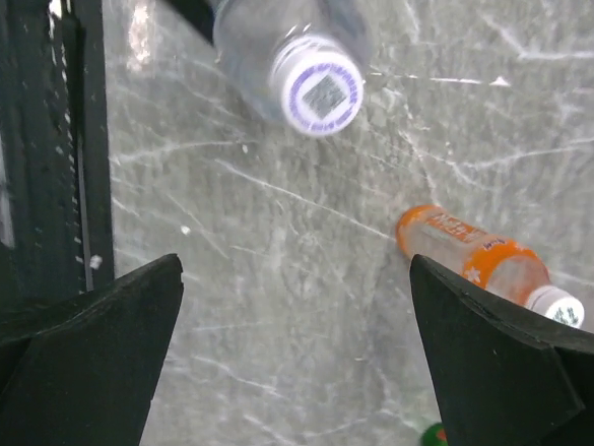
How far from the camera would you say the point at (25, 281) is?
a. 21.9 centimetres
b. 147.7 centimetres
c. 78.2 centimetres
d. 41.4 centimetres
d.
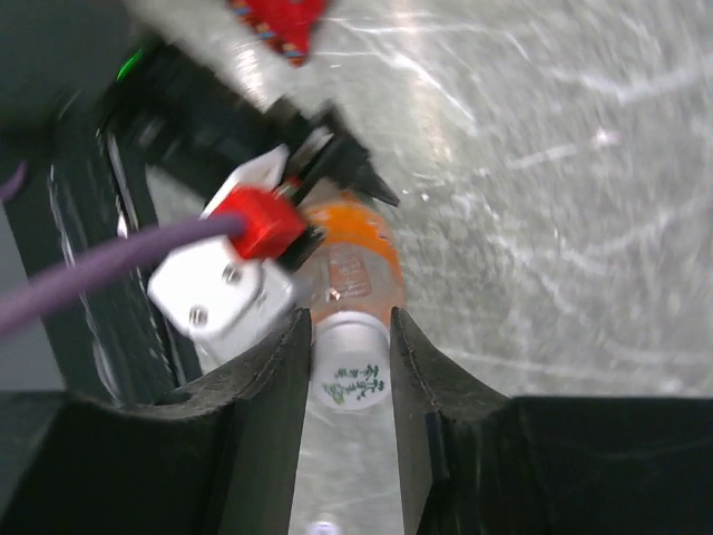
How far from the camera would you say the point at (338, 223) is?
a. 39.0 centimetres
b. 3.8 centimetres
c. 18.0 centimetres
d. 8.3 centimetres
c.
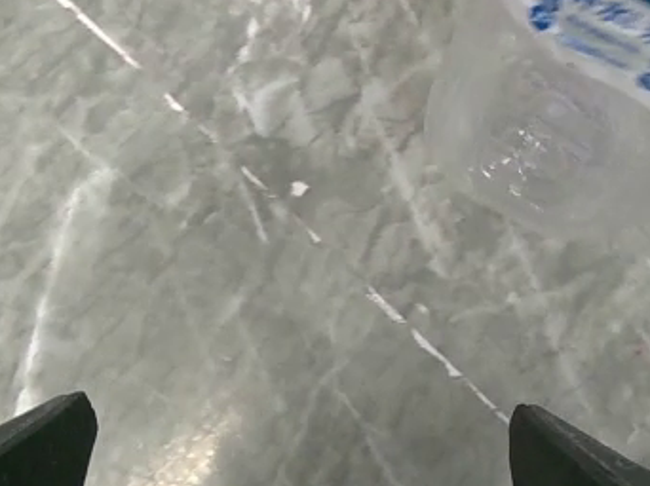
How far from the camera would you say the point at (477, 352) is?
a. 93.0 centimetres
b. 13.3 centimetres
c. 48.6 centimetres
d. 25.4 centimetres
d.
